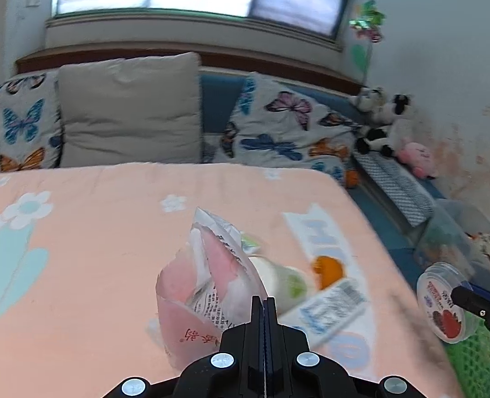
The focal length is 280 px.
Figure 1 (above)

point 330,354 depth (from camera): 273 millimetres
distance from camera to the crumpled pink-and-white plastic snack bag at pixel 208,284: 140 millimetres
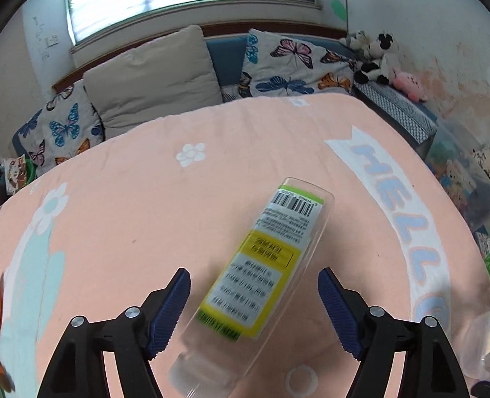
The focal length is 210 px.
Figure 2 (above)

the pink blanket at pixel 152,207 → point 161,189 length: 25 millimetres
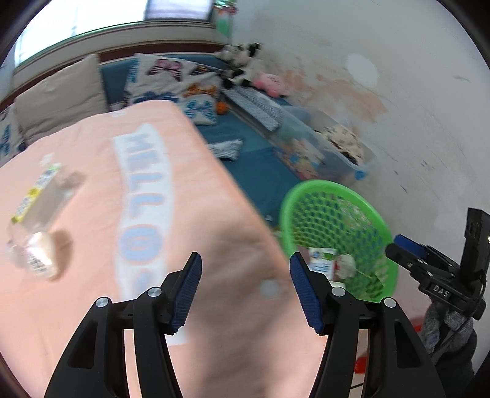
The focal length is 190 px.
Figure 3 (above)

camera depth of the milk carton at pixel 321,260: 399 millimetres
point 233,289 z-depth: 195 millimetres
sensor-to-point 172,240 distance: 213 millimetres
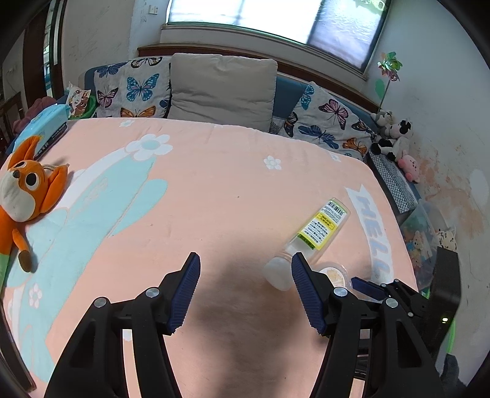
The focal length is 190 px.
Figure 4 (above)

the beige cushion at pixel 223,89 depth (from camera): 849 millimetres
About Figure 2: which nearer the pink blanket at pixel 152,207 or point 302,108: The pink blanket at pixel 152,207
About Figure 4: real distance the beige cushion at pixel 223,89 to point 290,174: 764 millimetres
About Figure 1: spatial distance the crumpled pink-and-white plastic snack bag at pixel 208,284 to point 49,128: 1178 millimetres
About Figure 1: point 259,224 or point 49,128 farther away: Point 49,128
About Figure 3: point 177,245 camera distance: 211 millimetres
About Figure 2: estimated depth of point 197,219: 196 millimetres
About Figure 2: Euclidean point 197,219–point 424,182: 306 millimetres
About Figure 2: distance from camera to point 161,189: 224 millimetres
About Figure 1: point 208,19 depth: 1558 millimetres
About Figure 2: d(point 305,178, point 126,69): 920 millimetres
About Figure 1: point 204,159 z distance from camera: 1214 millimetres
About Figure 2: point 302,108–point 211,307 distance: 335 millimetres
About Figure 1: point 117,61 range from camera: 961 millimetres
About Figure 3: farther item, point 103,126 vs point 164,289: Point 103,126
